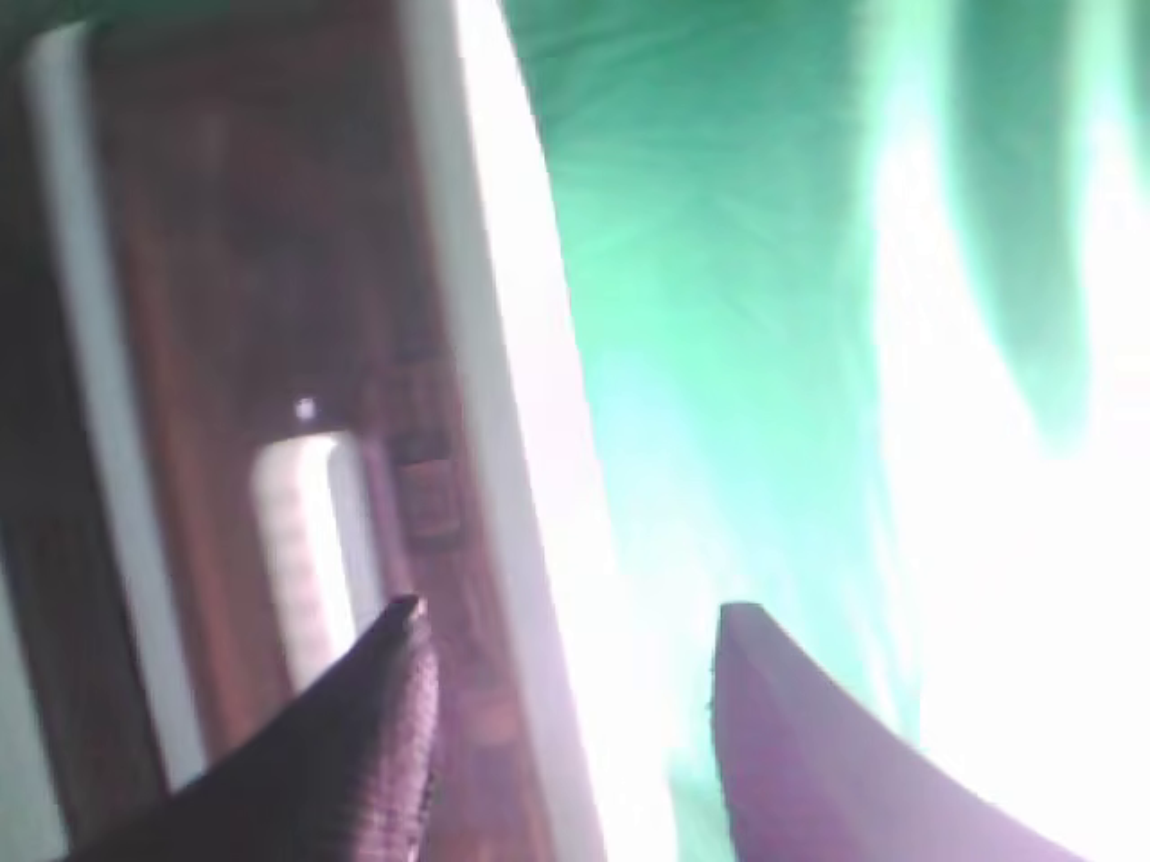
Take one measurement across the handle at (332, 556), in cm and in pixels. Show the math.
Actual size ~ 2.5 cm
Opposite edges: (268, 569), (374, 549)
Size in the image = sqrt((374 - 268)**2 + (569 - 549)**2) = 108 px
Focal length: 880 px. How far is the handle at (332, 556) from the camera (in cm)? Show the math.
Distance from the camera = focal length * actual size / size in the image = 880 * 2.5 / 108 = 20.4 cm
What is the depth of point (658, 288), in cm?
40.3
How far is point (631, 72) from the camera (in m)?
0.40
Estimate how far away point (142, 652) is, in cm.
21.5
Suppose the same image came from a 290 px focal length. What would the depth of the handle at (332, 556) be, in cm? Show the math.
Distance from the camera = focal length * actual size / size in the image = 290 * 2.5 / 108 = 6.7 cm
